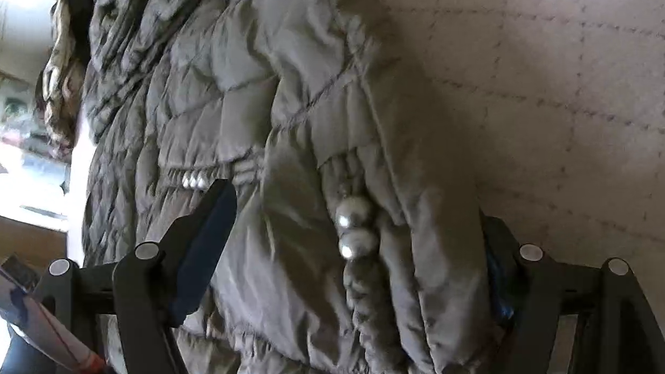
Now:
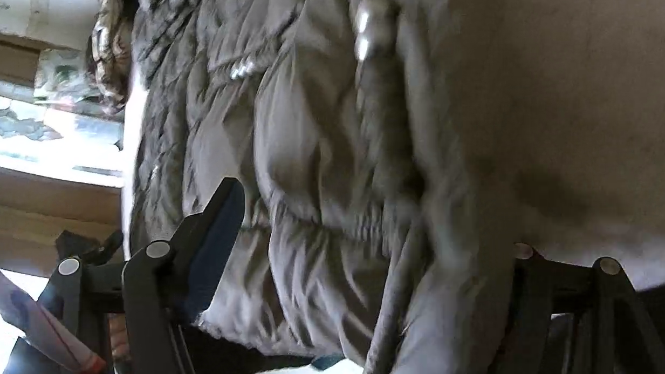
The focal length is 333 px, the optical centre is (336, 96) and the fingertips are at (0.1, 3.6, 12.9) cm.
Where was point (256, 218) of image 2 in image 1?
[209, 332]
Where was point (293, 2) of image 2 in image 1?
[249, 139]
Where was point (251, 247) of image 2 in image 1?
[207, 355]
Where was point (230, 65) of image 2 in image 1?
[181, 172]
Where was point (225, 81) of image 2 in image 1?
[176, 185]
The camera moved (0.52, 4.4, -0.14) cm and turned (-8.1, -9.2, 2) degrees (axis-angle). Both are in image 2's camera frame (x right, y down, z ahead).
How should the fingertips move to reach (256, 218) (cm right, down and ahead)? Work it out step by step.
In image 1: (209, 332)
Lens distortion: too large to triangulate
Depth by eye: about 14.4 cm
Right of the camera: about -3.7 cm
Down from the camera: about 5.7 cm
From the fingertips = (right, down, depth) - fingertips = (-3.7, 5.7, 14.4) - (0.1, 3.6, 12.9) = (-3.8, 2.1, 1.5) cm
Would the fingertips close on that exact spot? no
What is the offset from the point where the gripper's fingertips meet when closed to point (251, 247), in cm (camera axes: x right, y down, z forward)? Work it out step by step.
In image 1: (207, 355)
Lens distortion: too large to triangulate
Depth by eye: about 14.0 cm
Right of the camera: about -3.9 cm
Down from the camera: about 7.1 cm
From the fingertips = (right, down, depth) - fingertips = (-3.9, 7.1, 14.0) - (0.1, 3.6, 12.9) = (-4.0, 3.5, 1.1) cm
Would the fingertips close on that exact spot? no
